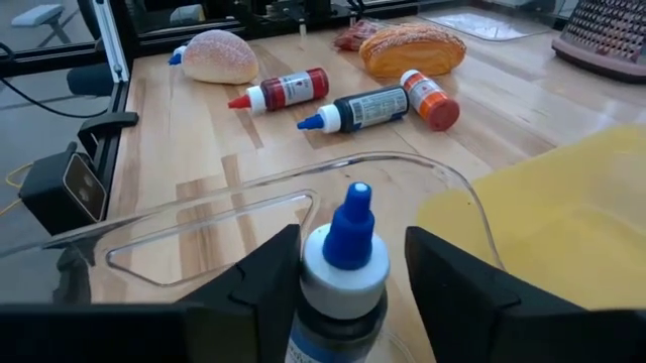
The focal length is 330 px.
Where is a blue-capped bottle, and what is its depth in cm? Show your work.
Position in the image: (341, 307)
Edges: (302, 269), (384, 282)
Apparent size = √((384 - 302)² + (282 - 269)²) = 83 px
Actual size ≈ 2.3 cm
Distance from the camera = focal length · actual size / apparent size = 330 · 2.3 / 83 = 9.1 cm
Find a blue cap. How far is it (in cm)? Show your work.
Position in the image: (348, 240)
Edges: (331, 224), (372, 227)
Apparent size = √((372 - 331)² + (227 - 224)²) = 41 px
Actual size ≈ 1.1 cm
Distance from the camera = focal length · actual size / apparent size = 330 · 1.1 / 41 = 8.9 cm
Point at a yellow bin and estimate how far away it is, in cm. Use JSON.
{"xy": [563, 201], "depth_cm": 24.0}
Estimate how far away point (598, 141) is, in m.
0.199
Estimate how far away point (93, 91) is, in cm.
139.0
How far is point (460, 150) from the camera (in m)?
0.311
